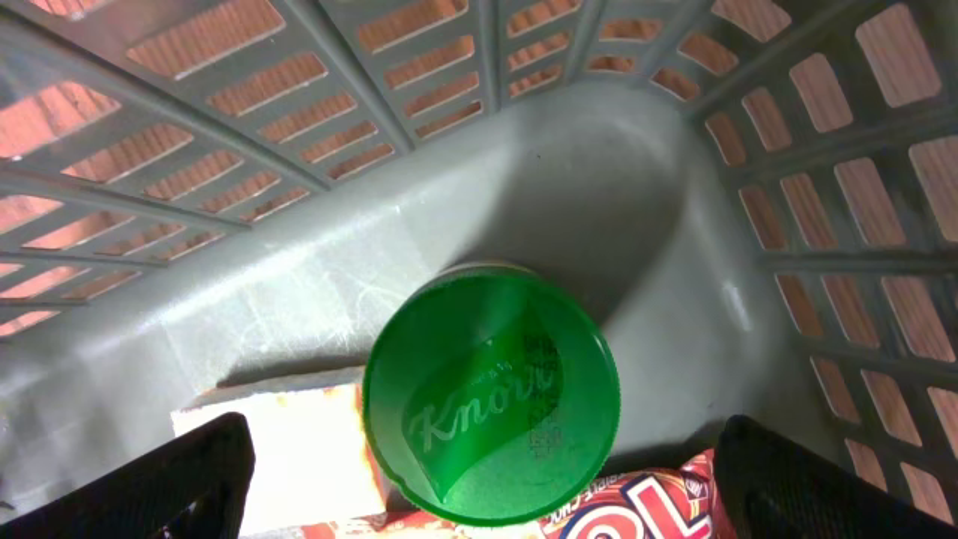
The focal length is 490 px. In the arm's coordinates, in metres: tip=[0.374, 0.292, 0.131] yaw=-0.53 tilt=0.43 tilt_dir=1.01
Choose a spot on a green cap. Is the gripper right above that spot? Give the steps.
Green cap: pixel (490, 384)
Going straight down, the gripper lands at: (477, 403)
Offset right in the image ≈ 0.004 m
Offset up in the image ≈ 0.005 m
Image right, in the arm's axes = (cos(yaw), sin(yaw)) = (cos(-0.53), sin(-0.53)) = (0.863, -0.506)
Image up, in the arm's axes = (-sin(yaw), cos(yaw)) = (0.506, 0.863)
Move = offset right · image right + offset up · image up = 0.004 · (0.863, -0.506) + 0.005 · (0.506, 0.863) = (0.006, 0.002) m
Goal = tip + move = (0.374, 0.292) + (0.006, 0.002) = (0.380, 0.294) m
Distance to move = √(0.006² + 0.002²) = 0.006 m
Lined up (within 0.02 m)? 0.006 < 0.02, so yes
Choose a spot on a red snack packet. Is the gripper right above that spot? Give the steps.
Red snack packet: pixel (656, 503)
Going straight down, the gripper lands at: (477, 403)
Offset right in the image ≈ 0.072 m
Offset up in the image ≈ -0.060 m
Image right, in the arm's axes = (cos(yaw), sin(yaw)) = (cos(-0.53), sin(-0.53)) = (0.863, -0.506)
Image up, in the arm's axes = (-sin(yaw), cos(yaw)) = (0.506, 0.863)
Move = offset right · image right + offset up · image up = 0.072 · (0.863, -0.506) + (-0.060) · (0.506, 0.863) = (0.032, -0.088) m
Goal = tip + move = (0.374, 0.292) + (0.032, -0.088) = (0.406, 0.204) m
Distance to move = √(0.032² + (-0.088)²) = 0.094 m
Lined up (within 0.02 m)? 0.094 ≥ 0.02, so no
